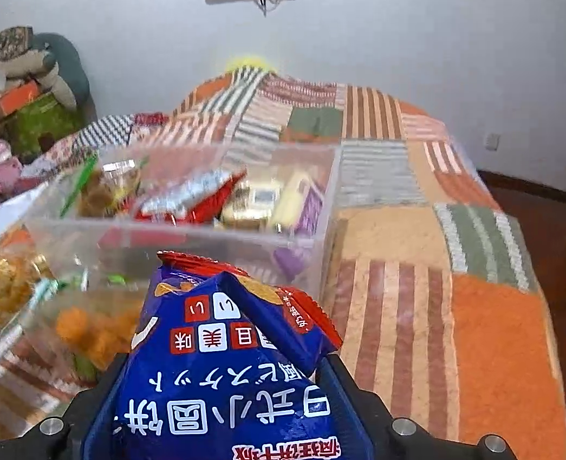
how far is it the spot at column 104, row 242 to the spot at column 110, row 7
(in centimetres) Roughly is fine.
It's about 171 cm.
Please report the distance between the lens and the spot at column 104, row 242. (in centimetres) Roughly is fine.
That's 21 cm.
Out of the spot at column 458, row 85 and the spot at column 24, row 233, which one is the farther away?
Probably the spot at column 458, row 85.
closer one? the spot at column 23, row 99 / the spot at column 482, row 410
The spot at column 482, row 410, I think.
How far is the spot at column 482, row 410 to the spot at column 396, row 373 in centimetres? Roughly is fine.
Close to 7 cm.
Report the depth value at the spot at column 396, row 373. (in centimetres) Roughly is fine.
Around 18 cm.
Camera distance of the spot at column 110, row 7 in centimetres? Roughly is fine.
The depth is 126 cm.
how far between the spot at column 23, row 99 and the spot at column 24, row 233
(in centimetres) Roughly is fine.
Estimated: 137 cm.
